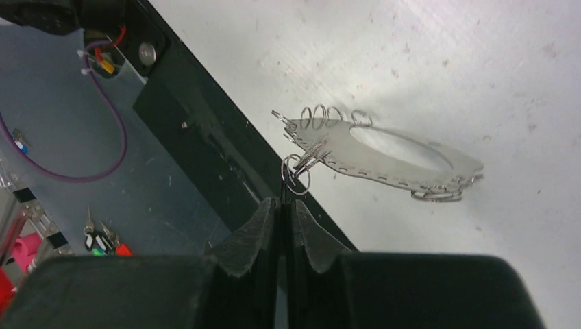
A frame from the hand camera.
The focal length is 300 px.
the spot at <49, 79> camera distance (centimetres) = 51
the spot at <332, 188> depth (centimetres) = 34
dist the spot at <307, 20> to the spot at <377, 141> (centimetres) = 15
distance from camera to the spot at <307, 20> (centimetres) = 31
